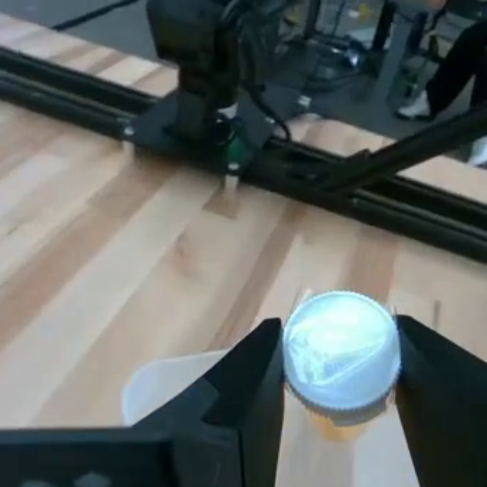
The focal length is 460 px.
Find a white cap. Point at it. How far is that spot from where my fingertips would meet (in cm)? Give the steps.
Where the fingertips would meet: at (335, 338), depth ≈ 11.0 cm
White cap: at (342, 347), depth ≈ 9.6 cm
Ahead = object depth - fingertip depth = 9.6 - 11.0 = -1.4 cm
Right of the fingertips ≈ 0.0 cm
Down from the fingertips ≈ 0.0 cm
Straight-line distance = sqrt(ahead^2 + right^2 + down^2) = sqrt((-1.4)^2 + 0.0^2 + 0.0^2) = 1.4 cm
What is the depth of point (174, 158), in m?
0.43
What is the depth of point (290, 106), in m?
0.54
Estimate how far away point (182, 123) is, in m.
0.43
